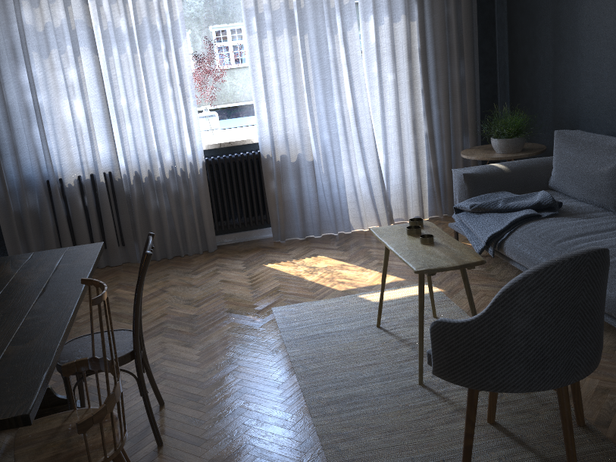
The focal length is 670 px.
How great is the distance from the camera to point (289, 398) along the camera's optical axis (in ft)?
9.76

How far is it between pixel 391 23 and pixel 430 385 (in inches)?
125

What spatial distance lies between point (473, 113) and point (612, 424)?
3.37 meters

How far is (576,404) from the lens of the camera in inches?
98.8

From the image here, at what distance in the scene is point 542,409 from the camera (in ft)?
8.78

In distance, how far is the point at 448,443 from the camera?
8.26ft

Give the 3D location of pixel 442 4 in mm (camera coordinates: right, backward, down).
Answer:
(1027, -5182, -1739)

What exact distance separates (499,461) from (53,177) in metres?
3.88

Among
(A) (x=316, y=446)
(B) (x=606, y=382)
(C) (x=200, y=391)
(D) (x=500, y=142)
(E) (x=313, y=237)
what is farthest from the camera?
(E) (x=313, y=237)

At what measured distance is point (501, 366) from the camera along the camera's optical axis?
2.12m

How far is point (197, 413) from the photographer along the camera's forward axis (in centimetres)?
292

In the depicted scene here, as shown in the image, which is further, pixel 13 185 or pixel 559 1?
pixel 13 185

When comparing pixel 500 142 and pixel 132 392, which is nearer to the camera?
pixel 132 392

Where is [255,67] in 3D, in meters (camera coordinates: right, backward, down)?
(-0.40, -5.08, -1.24)

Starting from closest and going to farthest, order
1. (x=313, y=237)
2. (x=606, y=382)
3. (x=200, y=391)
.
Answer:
(x=606, y=382)
(x=200, y=391)
(x=313, y=237)

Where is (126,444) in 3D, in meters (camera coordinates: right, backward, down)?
(-0.74, -2.74, 0.88)

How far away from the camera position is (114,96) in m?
4.91

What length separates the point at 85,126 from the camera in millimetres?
5011

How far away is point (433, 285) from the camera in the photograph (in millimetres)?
4115

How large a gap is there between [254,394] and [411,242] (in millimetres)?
1011

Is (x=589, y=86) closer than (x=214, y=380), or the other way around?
(x=214, y=380)

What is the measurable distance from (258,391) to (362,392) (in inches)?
18.8

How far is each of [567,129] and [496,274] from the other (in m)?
1.29
